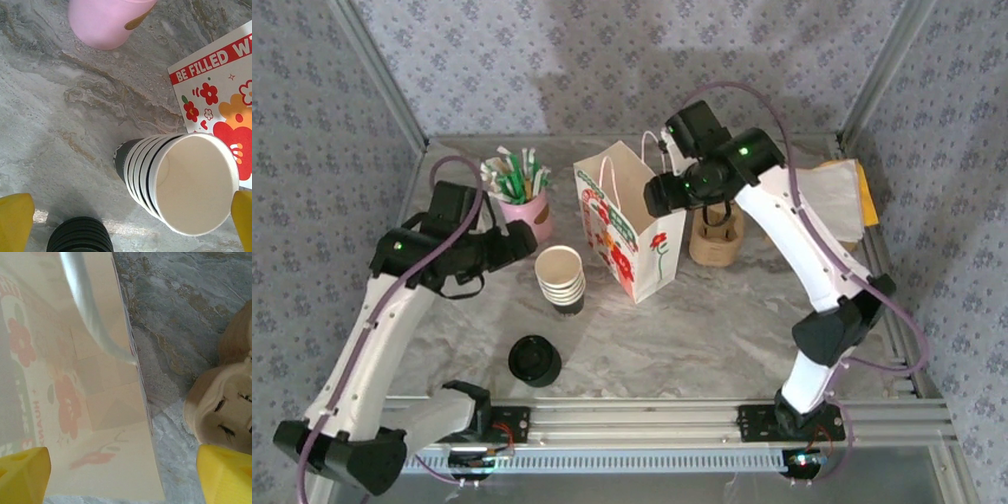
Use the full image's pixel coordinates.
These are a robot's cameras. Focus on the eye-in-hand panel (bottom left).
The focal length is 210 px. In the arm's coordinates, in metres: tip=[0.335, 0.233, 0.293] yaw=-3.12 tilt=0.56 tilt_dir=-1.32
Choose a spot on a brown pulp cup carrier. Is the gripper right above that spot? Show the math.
Brown pulp cup carrier: pixel (246, 394)
Where the gripper would land: (144, 413)
Offset right in the picture ≈ 0.128 m
Offset up in the picture ≈ 0.030 m
Picture right, in the arm's axes = (cos(yaw), sin(yaw)) = (cos(-3.12), sin(-3.12)) = (-1.000, -0.022)
Picture up, in the arm's axes = (-sin(yaw), cos(yaw)) = (0.022, -1.000)
Move = offset right × picture right + offset up × picture up = 0.128 × (-1.000, -0.022) + 0.030 × (0.022, -1.000) = (-0.127, -0.033) m
Target = tip + move = (0.335, 0.233) + (-0.127, -0.033) = (0.208, 0.200) m
Length of the move = √((-0.127)² + (-0.033)²) = 0.131 m
Lined up (within 0.02 m)? 0.131 ≥ 0.02, so no
